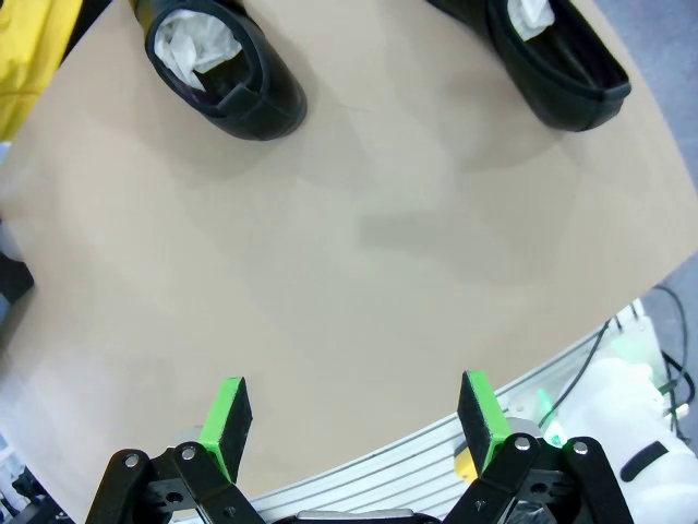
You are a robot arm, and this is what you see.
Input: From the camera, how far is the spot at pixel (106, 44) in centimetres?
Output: 33.8 centimetres.
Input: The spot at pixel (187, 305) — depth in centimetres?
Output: 39.4 centimetres.
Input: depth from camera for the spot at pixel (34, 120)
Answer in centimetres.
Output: 37.5 centimetres.
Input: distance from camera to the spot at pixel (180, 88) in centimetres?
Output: 26.4 centimetres.
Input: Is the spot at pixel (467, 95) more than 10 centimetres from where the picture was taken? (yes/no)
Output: Yes.
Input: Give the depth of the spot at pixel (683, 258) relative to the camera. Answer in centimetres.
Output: 29.8 centimetres.
